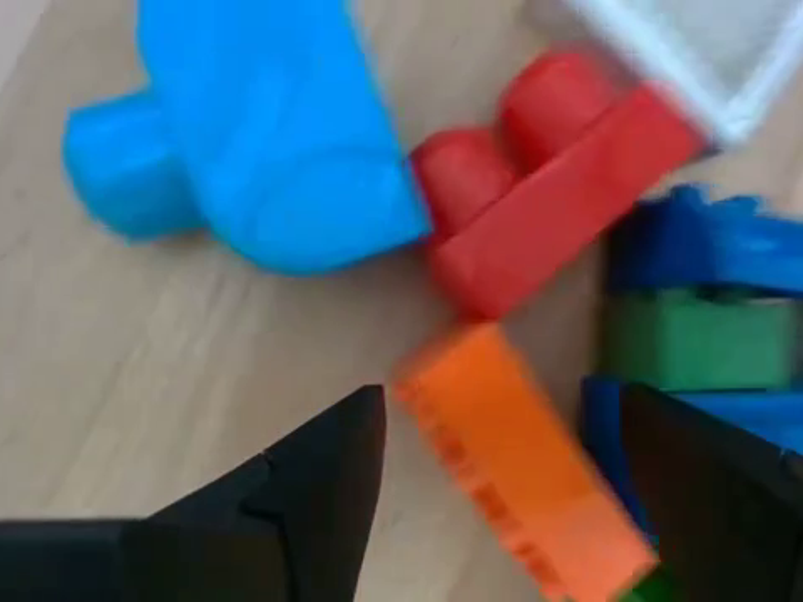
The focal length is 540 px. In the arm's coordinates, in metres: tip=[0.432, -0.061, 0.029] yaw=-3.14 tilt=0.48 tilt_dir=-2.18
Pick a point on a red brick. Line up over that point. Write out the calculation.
Red brick: pixel (554, 176)
Going straight down, the gripper lands at: (499, 401)
Error right in the picture ~ 0.014 m
Error up in the picture ~ 0.047 m
Picture right, in the arm's axes = (cos(yaw), sin(yaw)) = (cos(-3.14), sin(-3.14)) = (-1.000, -0.002)
Picture up, in the arm's axes = (-sin(yaw), cos(yaw)) = (0.002, -1.000)
Move = error right * picture right + error up * picture up = 0.014 * (-1.000, -0.002) + 0.047 * (0.002, -1.000) = (-0.014, -0.047) m
Target = tip + move = (0.432, -0.061) + (-0.014, -0.047) = (0.418, -0.108) m
Distance to move = sqrt((-0.014)**2 + (-0.047)**2) = 0.049 m
Already lined up (within 0.02 m)? 0.049 >= 0.02, so no
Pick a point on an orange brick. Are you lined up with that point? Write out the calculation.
Orange brick: pixel (521, 460)
Going straight down, the gripper lands at: (499, 401)
Error right in the picture ~ 0.005 m
Error up in the picture ~ -0.012 m
Picture right, in the arm's axes = (cos(yaw), sin(yaw)) = (cos(-3.14), sin(-3.14)) = (-1.000, -0.002)
Picture up, in the arm's axes = (-sin(yaw), cos(yaw)) = (0.002, -1.000)
Move = error right * picture right + error up * picture up = 0.005 * (-1.000, -0.002) + (-0.012) * (0.002, -1.000) = (-0.005, 0.012) m
Target = tip + move = (0.432, -0.061) + (-0.005, 0.012) = (0.427, -0.049) m
Distance to move = sqrt((-0.005)**2 + 0.012**2) = 0.013 m
Lined up (within 0.02 m)? 0.013 < 0.02, so yes
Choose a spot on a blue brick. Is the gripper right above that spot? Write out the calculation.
Blue brick: pixel (253, 142)
Going straight down, the gripper lands at: (499, 401)
Error right in the picture ~ -0.047 m
Error up in the picture ~ 0.049 m
Picture right, in the arm's axes = (cos(yaw), sin(yaw)) = (cos(-3.14), sin(-3.14)) = (-1.000, -0.002)
Picture up, in the arm's axes = (-sin(yaw), cos(yaw)) = (0.002, -1.000)
Move = error right * picture right + error up * picture up = -0.047 * (-1.000, -0.002) + 0.049 * (0.002, -1.000) = (0.047, -0.049) m
Target = tip + move = (0.432, -0.061) + (0.047, -0.049) = (0.479, -0.110) m
Distance to move = sqrt(0.047**2 + (-0.049)**2) = 0.068 m
Lined up (within 0.02 m)? 0.068 >= 0.02, so no
